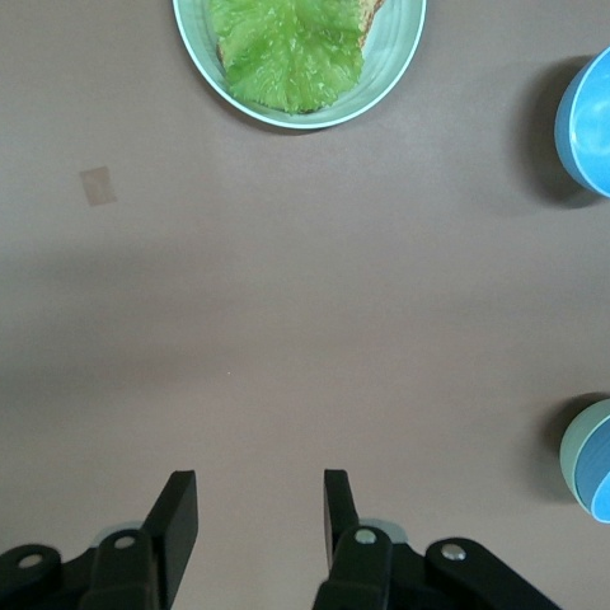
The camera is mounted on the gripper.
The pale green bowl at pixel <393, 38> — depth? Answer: 40.3 centimetres.
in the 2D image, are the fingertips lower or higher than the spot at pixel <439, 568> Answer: Higher.
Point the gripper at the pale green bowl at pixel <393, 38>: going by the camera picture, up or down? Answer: Up.
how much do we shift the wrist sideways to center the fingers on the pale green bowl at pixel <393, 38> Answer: Right: 9.4 centimetres.
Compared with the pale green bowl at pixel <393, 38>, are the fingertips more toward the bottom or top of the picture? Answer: Bottom.
